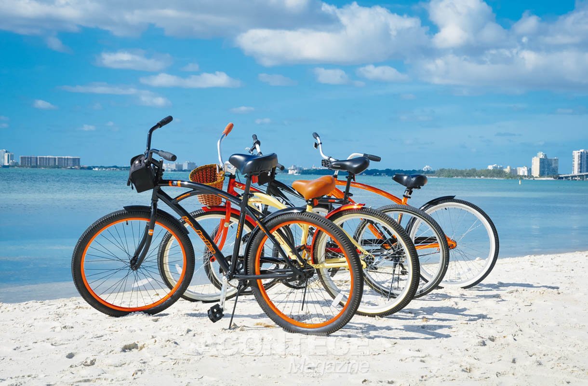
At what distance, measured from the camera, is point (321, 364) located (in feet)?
9.69

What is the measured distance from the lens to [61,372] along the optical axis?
280cm

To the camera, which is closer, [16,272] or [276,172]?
[276,172]

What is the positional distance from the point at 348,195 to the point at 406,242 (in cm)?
89

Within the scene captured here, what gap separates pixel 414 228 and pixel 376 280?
1.89 ft

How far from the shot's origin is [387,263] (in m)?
4.34

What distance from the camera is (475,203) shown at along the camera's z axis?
24203 mm

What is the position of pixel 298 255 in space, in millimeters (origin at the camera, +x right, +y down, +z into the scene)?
(29, 389, 3520)

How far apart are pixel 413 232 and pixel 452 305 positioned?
0.67 metres

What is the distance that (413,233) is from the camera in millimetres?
4664

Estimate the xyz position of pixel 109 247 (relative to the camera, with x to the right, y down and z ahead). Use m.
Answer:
(-2.60, 0.77, 7.97)

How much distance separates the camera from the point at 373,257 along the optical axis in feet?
13.0

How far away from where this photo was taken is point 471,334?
3523 mm

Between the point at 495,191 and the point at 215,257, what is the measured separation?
40252 millimetres

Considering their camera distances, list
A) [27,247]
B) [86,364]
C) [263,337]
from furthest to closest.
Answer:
[27,247] > [263,337] > [86,364]

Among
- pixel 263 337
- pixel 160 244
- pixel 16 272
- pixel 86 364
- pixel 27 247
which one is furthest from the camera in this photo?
pixel 27 247

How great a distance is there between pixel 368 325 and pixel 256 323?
736 millimetres

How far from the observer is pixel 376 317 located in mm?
3875

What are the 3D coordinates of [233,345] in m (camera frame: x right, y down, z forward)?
(-0.35, 0.88, 3.26)

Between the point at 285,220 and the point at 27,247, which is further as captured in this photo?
the point at 27,247

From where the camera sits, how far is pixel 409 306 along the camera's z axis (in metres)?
4.30

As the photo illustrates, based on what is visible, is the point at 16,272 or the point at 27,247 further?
the point at 27,247

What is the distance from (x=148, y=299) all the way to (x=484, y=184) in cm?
7163
